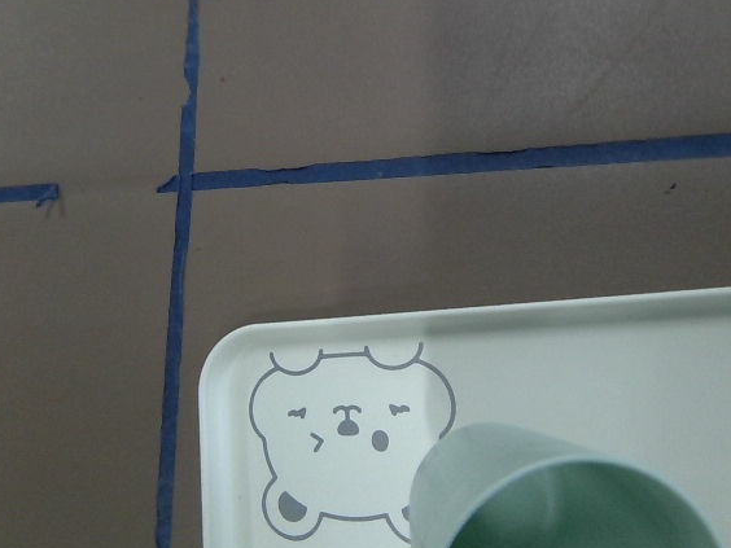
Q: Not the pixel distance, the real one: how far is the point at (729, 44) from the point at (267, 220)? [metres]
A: Around 0.225 m.
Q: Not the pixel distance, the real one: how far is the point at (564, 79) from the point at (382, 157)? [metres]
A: Around 0.091 m.
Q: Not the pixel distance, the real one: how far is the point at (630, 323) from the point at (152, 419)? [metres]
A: Around 0.242 m.
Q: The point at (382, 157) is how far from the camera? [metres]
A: Approximately 0.297 m.
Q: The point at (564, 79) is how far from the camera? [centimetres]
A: It's about 27.5 cm away.
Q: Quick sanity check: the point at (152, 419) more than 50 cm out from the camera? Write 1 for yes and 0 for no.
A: 0
